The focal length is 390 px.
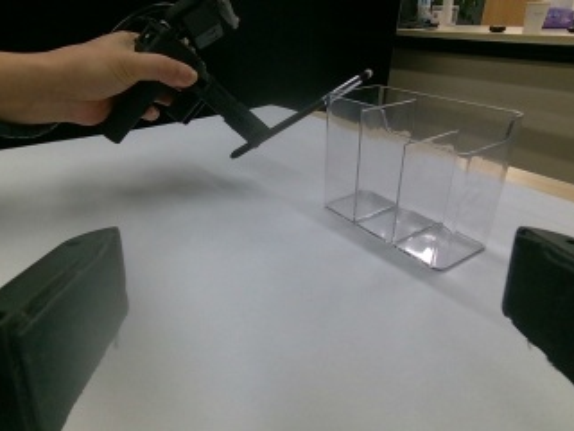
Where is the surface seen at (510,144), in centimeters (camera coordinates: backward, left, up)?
(-24.8, -14.1, 4.5)

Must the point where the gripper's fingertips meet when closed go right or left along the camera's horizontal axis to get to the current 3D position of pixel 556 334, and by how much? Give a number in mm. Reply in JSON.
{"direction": "right", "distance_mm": 45}

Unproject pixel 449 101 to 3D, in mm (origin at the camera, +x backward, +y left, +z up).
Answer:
(-281, -116, 82)

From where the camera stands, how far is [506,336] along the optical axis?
21.5cm

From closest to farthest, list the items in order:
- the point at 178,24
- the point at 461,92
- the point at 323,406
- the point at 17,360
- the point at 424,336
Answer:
the point at 17,360, the point at 323,406, the point at 424,336, the point at 178,24, the point at 461,92

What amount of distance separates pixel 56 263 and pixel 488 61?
163.6 centimetres

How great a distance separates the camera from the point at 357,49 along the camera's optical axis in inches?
51.31

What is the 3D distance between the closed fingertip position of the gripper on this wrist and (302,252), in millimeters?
179

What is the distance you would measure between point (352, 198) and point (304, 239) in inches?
2.07

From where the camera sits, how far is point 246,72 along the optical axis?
3.595ft

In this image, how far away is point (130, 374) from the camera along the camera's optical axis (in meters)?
0.193

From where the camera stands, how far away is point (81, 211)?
1.152 ft

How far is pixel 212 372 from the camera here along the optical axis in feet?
0.638

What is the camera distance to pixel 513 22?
3.152 m

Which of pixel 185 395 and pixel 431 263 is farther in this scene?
pixel 431 263

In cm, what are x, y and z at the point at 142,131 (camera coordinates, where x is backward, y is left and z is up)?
(-57.3, 21.5, 12.4)

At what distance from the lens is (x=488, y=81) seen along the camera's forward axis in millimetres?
1421

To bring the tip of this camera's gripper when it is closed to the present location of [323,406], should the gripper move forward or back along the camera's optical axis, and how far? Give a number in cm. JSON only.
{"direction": "forward", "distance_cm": 6.5}

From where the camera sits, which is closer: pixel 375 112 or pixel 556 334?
pixel 556 334

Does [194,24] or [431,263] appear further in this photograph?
[194,24]

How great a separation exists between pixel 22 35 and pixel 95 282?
0.858m

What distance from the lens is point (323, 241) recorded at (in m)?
0.303

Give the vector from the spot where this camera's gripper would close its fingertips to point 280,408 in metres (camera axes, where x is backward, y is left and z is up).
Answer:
(-0.064, 0.009, -0.081)

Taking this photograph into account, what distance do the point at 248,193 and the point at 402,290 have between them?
0.611ft

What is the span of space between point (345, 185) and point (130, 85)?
7.75 inches

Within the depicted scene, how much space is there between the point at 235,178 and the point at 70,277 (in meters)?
0.356

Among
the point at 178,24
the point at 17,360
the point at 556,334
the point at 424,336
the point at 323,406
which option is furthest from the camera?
the point at 178,24
